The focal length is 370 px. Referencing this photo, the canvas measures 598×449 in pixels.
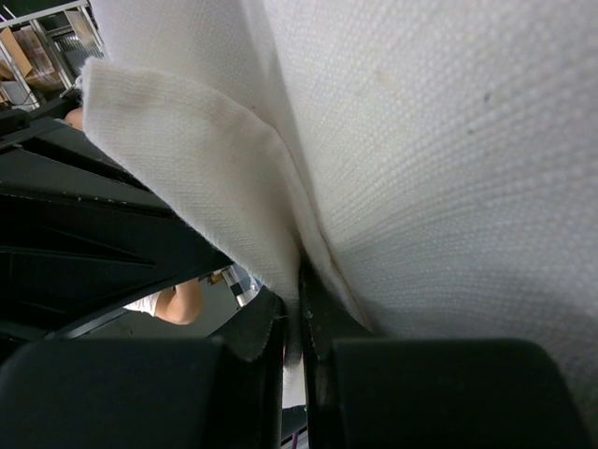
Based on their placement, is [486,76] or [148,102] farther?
[148,102]

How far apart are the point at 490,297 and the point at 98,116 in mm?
105

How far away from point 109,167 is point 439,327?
0.122 m

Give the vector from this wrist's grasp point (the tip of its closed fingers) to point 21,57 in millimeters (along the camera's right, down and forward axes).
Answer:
(-2261, -1393, 2815)

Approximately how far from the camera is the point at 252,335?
82mm

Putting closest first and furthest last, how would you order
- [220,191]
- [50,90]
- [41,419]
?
[41,419] < [220,191] < [50,90]

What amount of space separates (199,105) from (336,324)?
0.072m

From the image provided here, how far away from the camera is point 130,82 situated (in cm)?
9.7

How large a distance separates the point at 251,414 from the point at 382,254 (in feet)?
0.182

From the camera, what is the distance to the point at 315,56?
3.47 inches

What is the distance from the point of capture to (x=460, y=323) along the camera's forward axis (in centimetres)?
8.8

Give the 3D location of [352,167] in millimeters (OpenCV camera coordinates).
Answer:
(15, -15, 97)

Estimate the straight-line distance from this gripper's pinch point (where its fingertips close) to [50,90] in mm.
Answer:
3868

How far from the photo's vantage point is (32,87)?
3.089 metres

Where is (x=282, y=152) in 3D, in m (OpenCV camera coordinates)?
(-0.005, -0.024, 0.121)

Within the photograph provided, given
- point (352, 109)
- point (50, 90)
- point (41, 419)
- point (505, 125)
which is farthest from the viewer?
point (50, 90)

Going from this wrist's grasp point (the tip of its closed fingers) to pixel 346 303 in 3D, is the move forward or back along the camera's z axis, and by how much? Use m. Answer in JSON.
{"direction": "back", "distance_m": 0.021}

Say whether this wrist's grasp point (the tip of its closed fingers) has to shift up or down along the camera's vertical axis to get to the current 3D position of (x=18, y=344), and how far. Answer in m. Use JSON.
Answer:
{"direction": "down", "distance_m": 0.021}

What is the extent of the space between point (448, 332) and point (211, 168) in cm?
7.9

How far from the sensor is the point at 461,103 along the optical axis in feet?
0.217

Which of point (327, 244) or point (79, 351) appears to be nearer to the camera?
point (79, 351)

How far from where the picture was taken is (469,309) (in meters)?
0.082

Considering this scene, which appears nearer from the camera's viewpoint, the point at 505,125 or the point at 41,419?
the point at 41,419

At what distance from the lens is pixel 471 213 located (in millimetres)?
71

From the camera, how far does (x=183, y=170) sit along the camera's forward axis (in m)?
0.105

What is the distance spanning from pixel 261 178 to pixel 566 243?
0.083 m

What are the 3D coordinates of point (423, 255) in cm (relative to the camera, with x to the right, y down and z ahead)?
(3.1, 0.7, 8.8)
